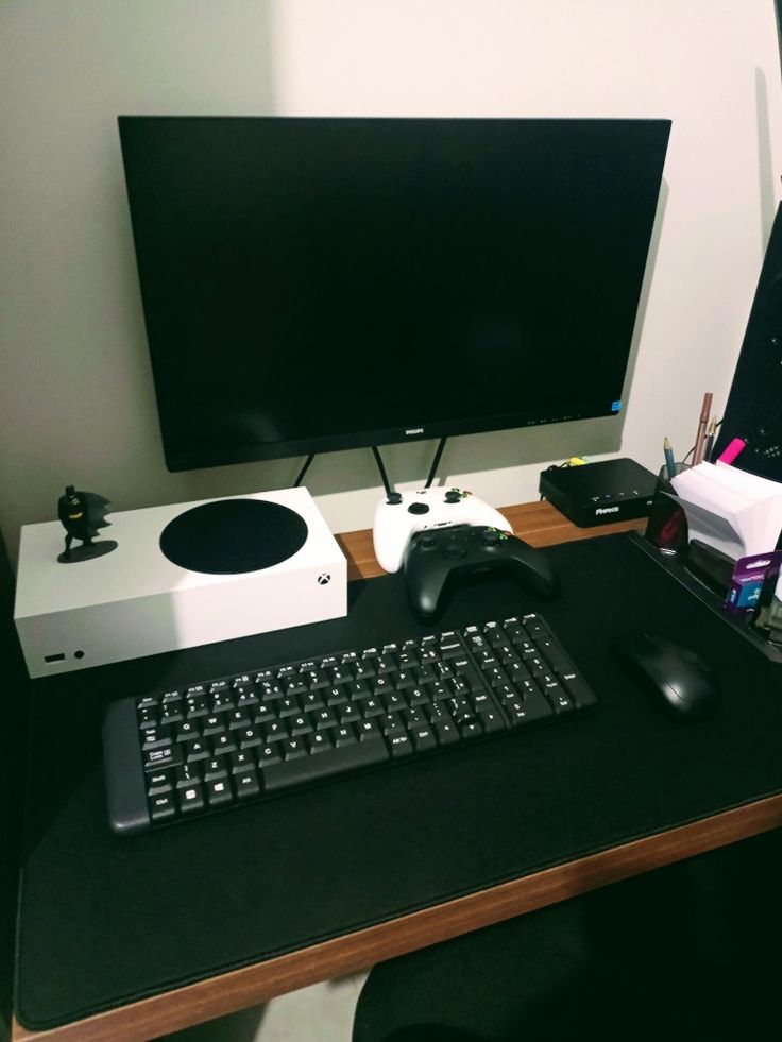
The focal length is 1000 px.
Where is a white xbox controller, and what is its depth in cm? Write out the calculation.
Position in the image: (425, 517)
Edge pixels: (372, 533), (488, 504)
Size in the image = sqrt((488 - 372)^2 + (533 - 504)^2) = 120 px
True size ≈ 12.1 cm
Distance from the camera = focal length * true size / size in the image = 1000 * 12.1 / 120 = 100.8 cm
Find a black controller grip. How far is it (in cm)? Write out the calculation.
Position in the image: (471, 560)
Edge pixels: (404, 566), (547, 559)
Size in the image = sqrt((547 - 404)^2 + (566 - 559)^2) = 143 px
True size ≈ 13.6 cm
Distance from the camera = focal length * true size / size in the image = 1000 * 13.6 / 143 = 95.1 cm
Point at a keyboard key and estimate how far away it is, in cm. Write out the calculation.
Position in the image: (324, 765)
Edge pixels: (264, 781), (386, 748)
Size in the image = sqrt((386 - 264)^2 + (781 - 748)^2) = 126 px
True size ≈ 9.5 cm
Distance from the camera = focal length * true size / size in the image = 1000 * 9.5 / 126 = 75.4 cm
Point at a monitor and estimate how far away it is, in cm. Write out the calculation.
Position in the image: (387, 273)
Edge pixels: (145, 299), (646, 252)
Size in the image = sqrt((646 - 145)^2 + (299 - 252)^2) = 503 px
True size ≈ 45.3 cm
Distance from the camera = focal length * true size / size in the image = 1000 * 45.3 / 503 = 90.1 cm
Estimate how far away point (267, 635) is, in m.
0.900
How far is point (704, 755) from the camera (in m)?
0.794
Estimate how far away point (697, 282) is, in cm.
114.3
